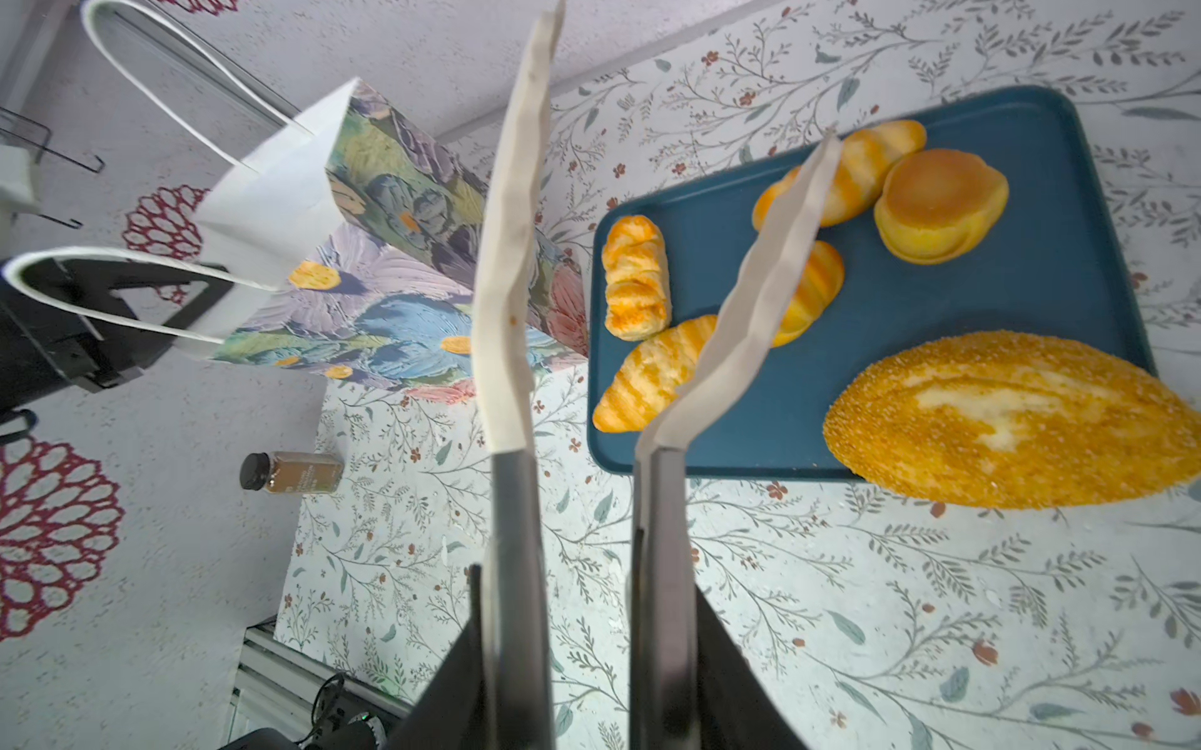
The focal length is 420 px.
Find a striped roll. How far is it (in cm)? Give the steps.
Position in the image: (635, 279)
Opposite edges: (633, 216), (639, 340)
Span in the image = sqrt((639 - 633)^2 + (340 - 216)^2) = 124 px
Actual span: about 11.2 cm
Distance = focal length * actual span / span in the image = 420 * 11.2 / 124 = 37.9 cm
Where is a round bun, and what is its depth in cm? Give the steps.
Position in the image: (939, 205)
Opposite edges: (917, 264), (962, 151)
Span in the image = sqrt((962 - 917)^2 + (264 - 151)^2) = 122 px
Actual span: about 8.5 cm
Distance = focal length * actual span / span in the image = 420 * 8.5 / 122 = 29.3 cm
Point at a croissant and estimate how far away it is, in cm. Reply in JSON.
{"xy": [649, 374], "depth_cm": 35.1}
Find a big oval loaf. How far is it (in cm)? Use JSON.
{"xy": [1014, 422], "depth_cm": 22.8}
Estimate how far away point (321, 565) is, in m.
0.57
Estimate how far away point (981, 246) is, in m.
0.30
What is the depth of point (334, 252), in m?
0.24
